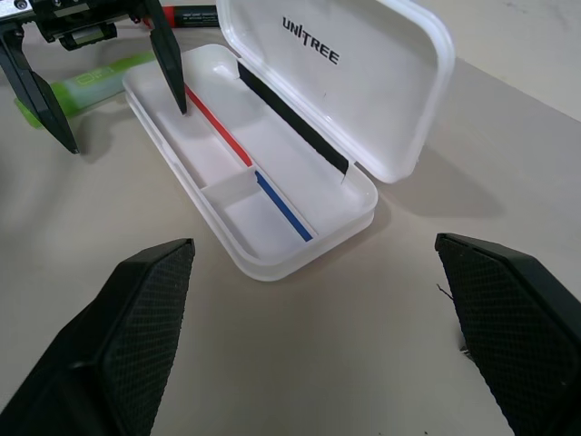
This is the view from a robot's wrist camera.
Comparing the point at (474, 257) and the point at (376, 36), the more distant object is the point at (376, 36).
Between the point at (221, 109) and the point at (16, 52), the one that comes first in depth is the point at (16, 52).
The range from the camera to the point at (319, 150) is 22.5 cm.
